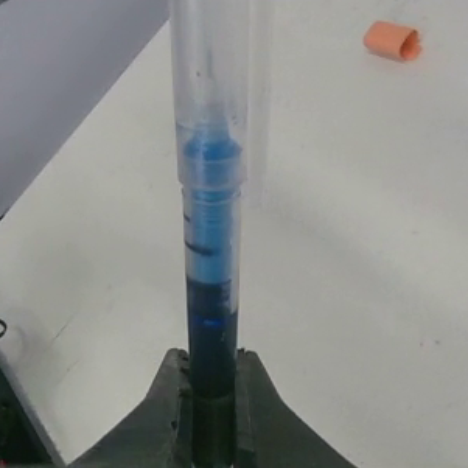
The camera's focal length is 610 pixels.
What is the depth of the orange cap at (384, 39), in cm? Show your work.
True span: about 4.5 cm
Edges: (364, 35), (420, 47)
Span in the image = sqrt((420 - 364)^2 + (47 - 35)^2) = 57 px
Depth = focal length * true span / span in the image = 610 * 4.5 / 57 = 48.2 cm
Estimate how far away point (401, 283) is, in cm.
39.7
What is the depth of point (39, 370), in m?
0.548
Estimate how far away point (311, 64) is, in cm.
52.9
